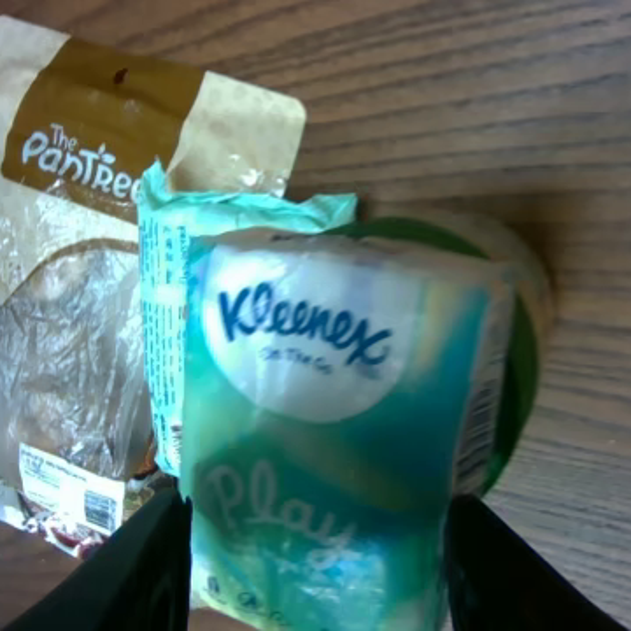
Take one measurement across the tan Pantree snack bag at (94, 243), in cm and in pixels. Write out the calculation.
Physical size ~ 19.9 cm
Edges: (26, 496), (144, 58)
Size in pixels = sqrt((144 - 26)**2 + (496 - 58)**2) = 454 px
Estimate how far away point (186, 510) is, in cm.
9.2
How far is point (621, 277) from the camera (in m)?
0.169
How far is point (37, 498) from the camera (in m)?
0.259
